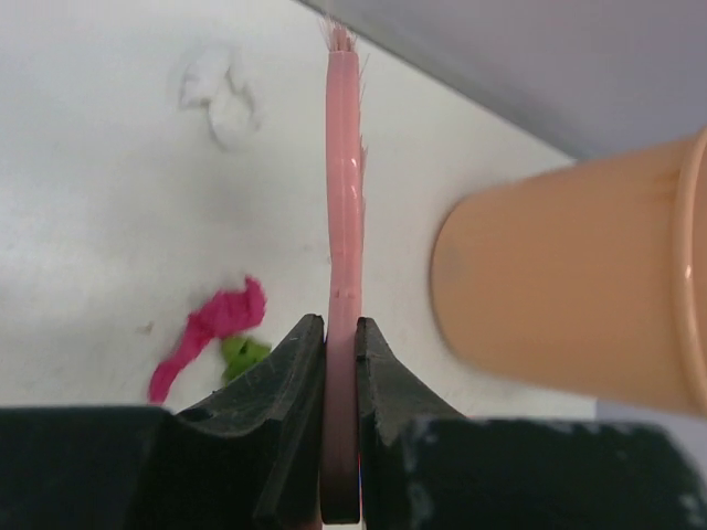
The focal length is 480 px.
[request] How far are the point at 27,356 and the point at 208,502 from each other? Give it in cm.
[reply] Roughly 29.2 centimetres
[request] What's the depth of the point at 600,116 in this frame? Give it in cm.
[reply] Roughly 59.9 centimetres
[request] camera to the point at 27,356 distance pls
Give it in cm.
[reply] Roughly 27.4 centimetres
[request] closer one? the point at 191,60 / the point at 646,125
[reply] The point at 191,60
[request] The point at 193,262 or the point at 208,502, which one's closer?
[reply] The point at 208,502
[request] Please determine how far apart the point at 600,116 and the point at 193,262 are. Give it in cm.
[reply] Roughly 53.2 centimetres
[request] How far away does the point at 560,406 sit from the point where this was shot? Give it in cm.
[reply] Roughly 63.5 centimetres
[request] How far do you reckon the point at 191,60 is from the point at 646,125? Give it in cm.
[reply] Roughly 55.9 centimetres
